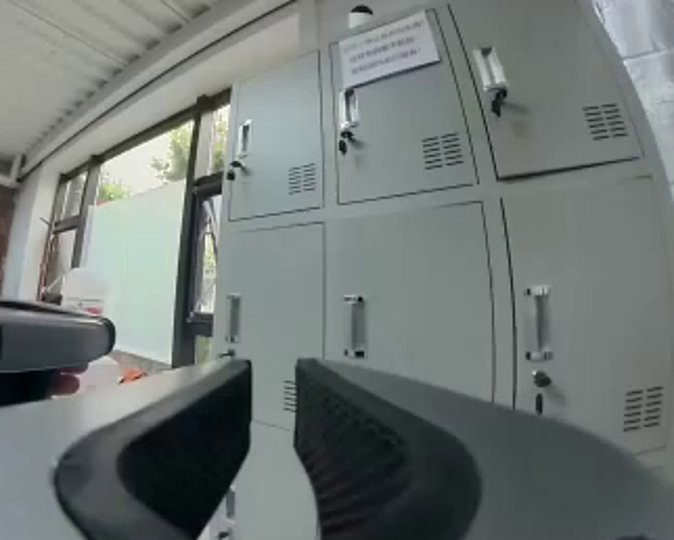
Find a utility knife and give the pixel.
not in frame
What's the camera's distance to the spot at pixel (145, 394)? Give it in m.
0.069 meters
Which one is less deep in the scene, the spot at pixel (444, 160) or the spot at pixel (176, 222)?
the spot at pixel (444, 160)
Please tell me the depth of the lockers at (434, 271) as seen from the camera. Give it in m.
0.538 meters
